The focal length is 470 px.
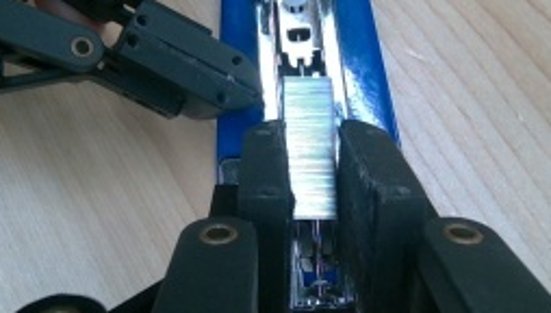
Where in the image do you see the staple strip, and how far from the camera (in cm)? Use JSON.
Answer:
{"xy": [313, 146], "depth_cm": 9.5}

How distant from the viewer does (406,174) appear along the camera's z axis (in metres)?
0.08

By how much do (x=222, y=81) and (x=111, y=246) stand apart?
68 mm

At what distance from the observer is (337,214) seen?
0.305ft

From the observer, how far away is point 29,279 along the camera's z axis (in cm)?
15.1

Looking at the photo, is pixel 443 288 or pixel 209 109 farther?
pixel 209 109

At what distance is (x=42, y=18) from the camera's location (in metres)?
0.10

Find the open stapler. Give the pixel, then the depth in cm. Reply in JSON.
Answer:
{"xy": [293, 7], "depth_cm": 13.2}

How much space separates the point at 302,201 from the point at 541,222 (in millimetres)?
92

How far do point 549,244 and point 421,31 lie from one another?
0.261 feet

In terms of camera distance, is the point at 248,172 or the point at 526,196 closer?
the point at 248,172

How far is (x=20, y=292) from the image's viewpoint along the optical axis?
150 millimetres

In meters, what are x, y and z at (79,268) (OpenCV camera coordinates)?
(-0.062, 0.035, 0.151)

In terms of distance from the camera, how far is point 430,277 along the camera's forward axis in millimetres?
66

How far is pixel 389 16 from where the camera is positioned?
16.6 centimetres

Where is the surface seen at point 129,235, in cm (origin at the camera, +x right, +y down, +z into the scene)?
(-4.7, 2.5, 15.2)

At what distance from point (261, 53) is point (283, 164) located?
0.07 meters

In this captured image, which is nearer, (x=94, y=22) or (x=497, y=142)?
(x=94, y=22)

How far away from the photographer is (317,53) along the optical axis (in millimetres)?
128
